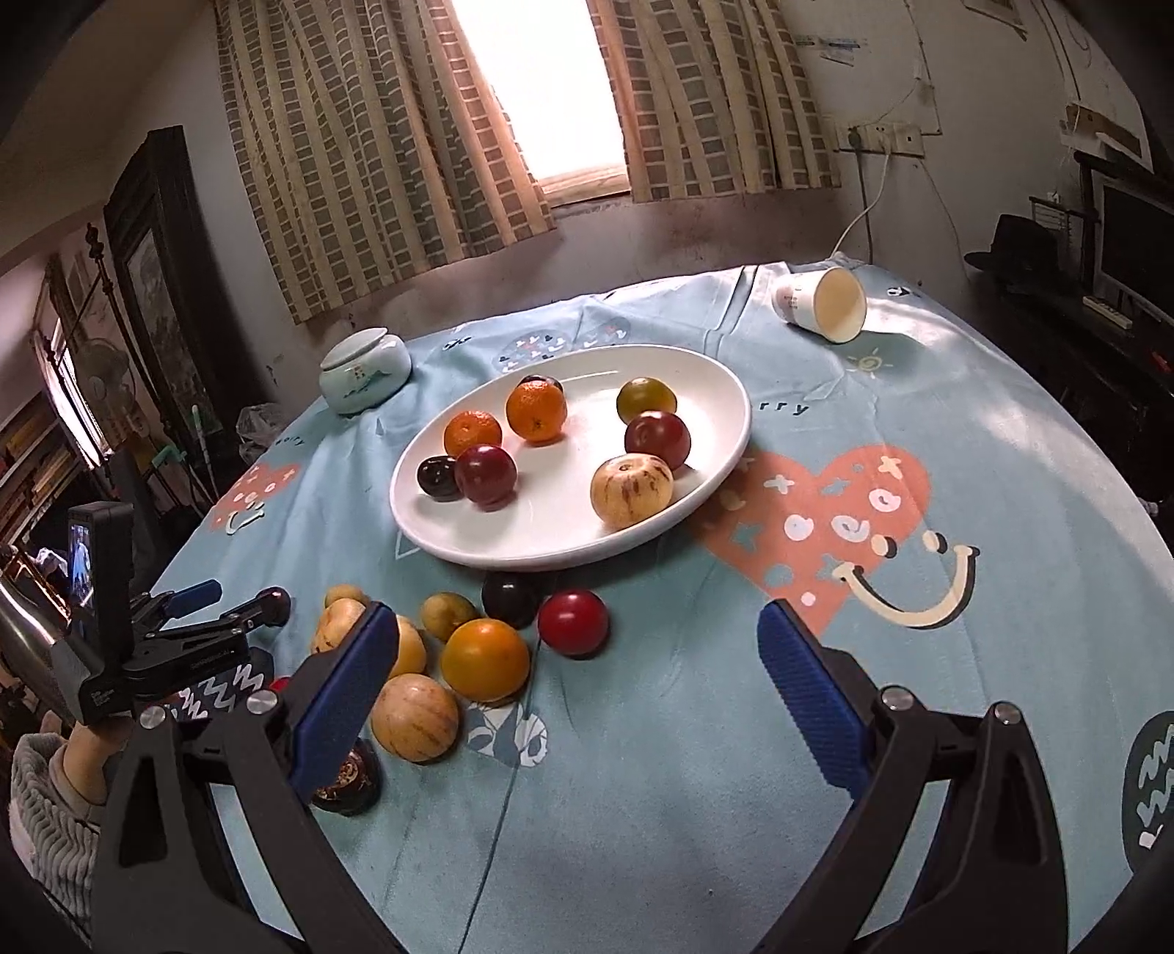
Prompt: Is the strip of image to the left of the paper cup @ (825, 303) wider than the strip to its right?
Response: Yes.

Prompt: Which would hide a smaller part of the camera image when carried close to the lens, the red fruit @ (572, 621) or the paper cup @ (825, 303)?
Response: The red fruit.

Prompt: Starting at the paper cup @ (825, 303) in the picture, which horizontal direction leads away from the smaller orange @ (470, 428), right or left?
Response: Right.

Prompt: Someone ordered these by distance from the lens, farthest first: the red fruit @ (572, 621), then the smaller orange @ (470, 428). Is that correct or wrong?
Response: Wrong.

Prompt: If rows were numbered upward starting from the bottom edge, which of the paper cup @ (825, 303) or the large orange @ (486, 657) would be in a higher-numbered row?
Response: The paper cup.

